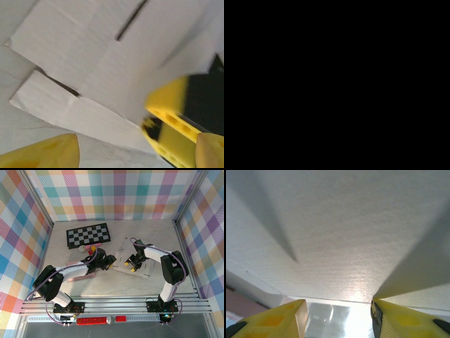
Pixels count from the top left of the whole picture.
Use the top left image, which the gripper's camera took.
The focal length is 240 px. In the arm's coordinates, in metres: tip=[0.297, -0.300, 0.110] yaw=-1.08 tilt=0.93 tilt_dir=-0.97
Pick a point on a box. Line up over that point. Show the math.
Box: at (108, 25)
Spot straight below the gripper: (22, 85)
Offset right in the picture ≈ 0.070 m
Offset up in the picture ≈ 0.024 m
Picture right, in the arm's axes = (cos(yaw), sin(yaw)) = (cos(-1.08), sin(-1.08)) = (0.471, -0.882)
Picture up, in the arm's axes = (-sin(yaw), cos(yaw)) = (0.882, 0.471)
Move = offset right * picture right + offset up * picture up = 0.070 * (0.471, -0.882) + 0.024 * (0.882, 0.471) = (0.054, -0.050) m
New position = tip + move = (0.297, -0.300) + (0.054, -0.050) = (0.351, -0.350) m
Distance to move = sqrt(0.054^2 + (-0.050)^2) = 0.074 m
Lined up before moving (within 0.02 m)? 0.074 >= 0.02, so no
